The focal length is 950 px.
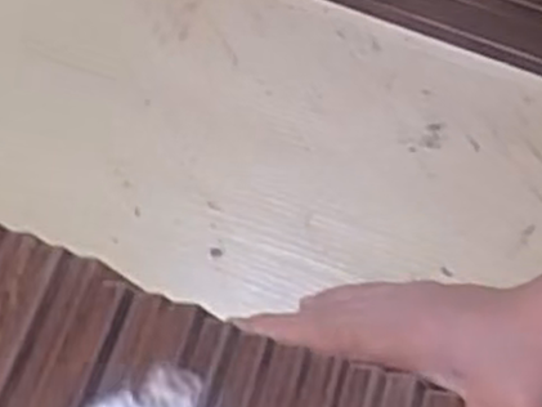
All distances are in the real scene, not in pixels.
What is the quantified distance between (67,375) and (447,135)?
10.17 inches

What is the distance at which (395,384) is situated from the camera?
0.449 meters

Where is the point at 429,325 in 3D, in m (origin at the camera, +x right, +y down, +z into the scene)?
(0.078, 0.060, 0.468)

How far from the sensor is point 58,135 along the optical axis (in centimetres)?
56.8

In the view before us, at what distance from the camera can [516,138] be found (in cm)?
56.4

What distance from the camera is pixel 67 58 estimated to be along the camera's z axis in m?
0.589

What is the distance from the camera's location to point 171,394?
0.440 m

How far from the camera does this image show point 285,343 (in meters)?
0.460

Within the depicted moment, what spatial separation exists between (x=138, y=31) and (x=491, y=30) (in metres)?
0.218

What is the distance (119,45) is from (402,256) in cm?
21.7

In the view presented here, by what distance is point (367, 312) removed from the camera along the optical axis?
48.5cm

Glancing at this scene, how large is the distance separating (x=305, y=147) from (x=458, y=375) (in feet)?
0.590

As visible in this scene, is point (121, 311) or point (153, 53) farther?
point (153, 53)

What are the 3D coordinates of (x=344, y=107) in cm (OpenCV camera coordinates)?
(4.5, -5.9, 58.0)

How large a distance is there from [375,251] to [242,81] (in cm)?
13.8

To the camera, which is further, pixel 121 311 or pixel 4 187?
pixel 4 187

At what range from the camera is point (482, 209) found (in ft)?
1.791

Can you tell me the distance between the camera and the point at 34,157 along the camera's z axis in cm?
56.4

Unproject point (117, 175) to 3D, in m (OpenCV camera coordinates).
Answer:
(-0.088, -0.016, 0.554)

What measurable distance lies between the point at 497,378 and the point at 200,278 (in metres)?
0.176

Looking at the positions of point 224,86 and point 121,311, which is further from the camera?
point 224,86
